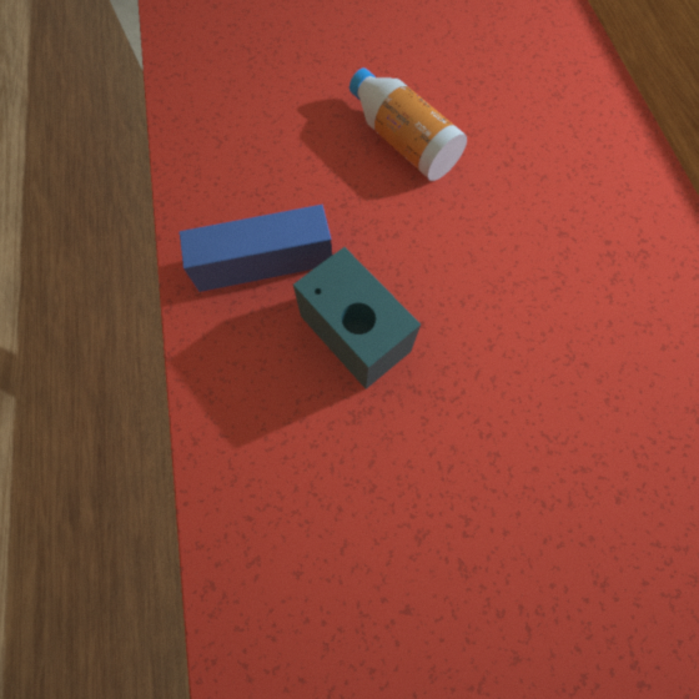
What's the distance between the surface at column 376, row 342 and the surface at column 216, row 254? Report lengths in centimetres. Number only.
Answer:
17.8
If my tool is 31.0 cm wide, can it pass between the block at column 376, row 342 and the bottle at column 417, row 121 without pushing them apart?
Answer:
Nope
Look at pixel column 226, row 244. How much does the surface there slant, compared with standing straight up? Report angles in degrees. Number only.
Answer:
90
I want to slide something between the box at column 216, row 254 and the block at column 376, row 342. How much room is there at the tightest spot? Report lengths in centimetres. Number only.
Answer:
2.4
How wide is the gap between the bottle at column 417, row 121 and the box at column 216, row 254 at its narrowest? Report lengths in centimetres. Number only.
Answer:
12.2
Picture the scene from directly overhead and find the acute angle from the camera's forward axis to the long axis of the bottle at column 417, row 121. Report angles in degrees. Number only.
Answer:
40
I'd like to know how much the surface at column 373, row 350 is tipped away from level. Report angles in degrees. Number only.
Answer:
0
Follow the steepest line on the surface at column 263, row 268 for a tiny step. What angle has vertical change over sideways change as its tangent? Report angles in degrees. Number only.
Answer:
90
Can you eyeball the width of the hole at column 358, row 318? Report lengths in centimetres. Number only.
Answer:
3.0
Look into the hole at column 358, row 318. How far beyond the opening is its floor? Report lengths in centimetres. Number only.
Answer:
3.6
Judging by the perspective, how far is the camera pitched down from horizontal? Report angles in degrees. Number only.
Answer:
70
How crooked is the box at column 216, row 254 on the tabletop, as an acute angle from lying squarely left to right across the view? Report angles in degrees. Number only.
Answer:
13
